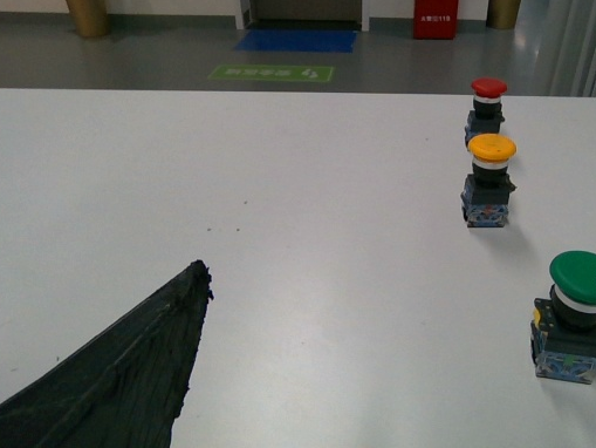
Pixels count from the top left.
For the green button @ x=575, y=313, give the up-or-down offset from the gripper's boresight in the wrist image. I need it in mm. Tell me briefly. 112 millimeters down in the tool frame.
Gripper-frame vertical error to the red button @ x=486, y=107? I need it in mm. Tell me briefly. Shift 117 millimeters down.
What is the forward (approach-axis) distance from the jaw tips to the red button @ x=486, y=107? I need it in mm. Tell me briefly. About 384 millimeters.
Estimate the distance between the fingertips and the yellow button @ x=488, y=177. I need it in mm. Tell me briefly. It measures 287 millimeters.
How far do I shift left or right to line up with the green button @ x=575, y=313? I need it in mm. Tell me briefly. Just about 103 millimeters right.
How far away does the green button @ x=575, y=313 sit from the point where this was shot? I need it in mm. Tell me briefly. The camera is 237 millimeters from the green button @ x=575, y=313.
